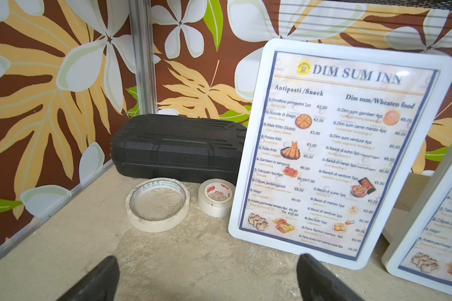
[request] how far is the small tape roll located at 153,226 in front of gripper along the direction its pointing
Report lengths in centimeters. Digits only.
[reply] 11.5
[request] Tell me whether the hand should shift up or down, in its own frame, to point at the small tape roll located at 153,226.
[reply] down
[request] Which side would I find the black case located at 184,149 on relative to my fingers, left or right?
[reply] left
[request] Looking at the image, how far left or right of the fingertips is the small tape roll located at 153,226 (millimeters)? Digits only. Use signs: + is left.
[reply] 73
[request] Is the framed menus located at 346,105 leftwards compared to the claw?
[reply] no
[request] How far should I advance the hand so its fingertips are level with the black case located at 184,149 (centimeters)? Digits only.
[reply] 20.6
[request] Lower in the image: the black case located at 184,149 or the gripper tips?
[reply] the gripper tips
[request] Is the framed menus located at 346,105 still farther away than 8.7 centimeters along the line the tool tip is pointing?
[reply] yes
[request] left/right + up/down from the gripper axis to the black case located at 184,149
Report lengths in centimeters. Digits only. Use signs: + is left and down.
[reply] (4.0, 2.7)
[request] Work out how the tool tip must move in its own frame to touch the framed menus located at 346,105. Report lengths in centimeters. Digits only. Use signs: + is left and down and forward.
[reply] (-13.6, -5.3, 12.4)
